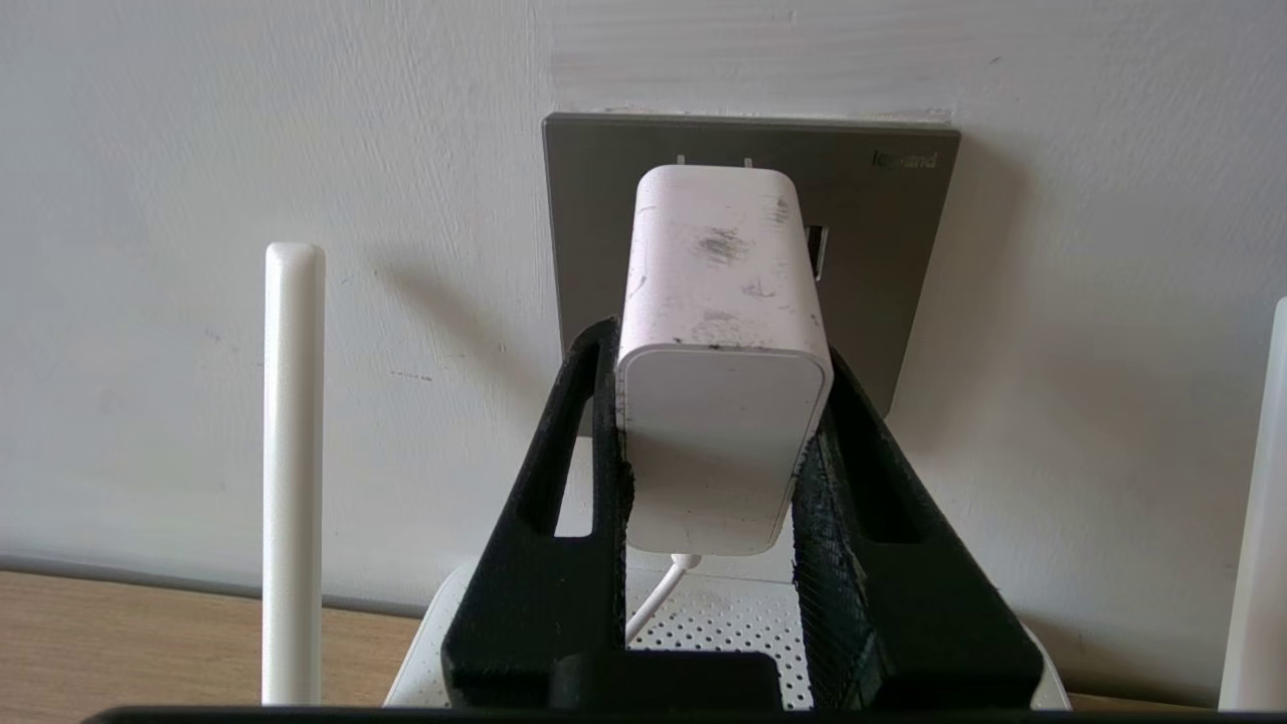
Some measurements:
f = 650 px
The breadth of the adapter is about 0.029 m.
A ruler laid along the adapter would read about 0.070 m.
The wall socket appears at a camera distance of 0.137 m.
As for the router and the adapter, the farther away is the router.
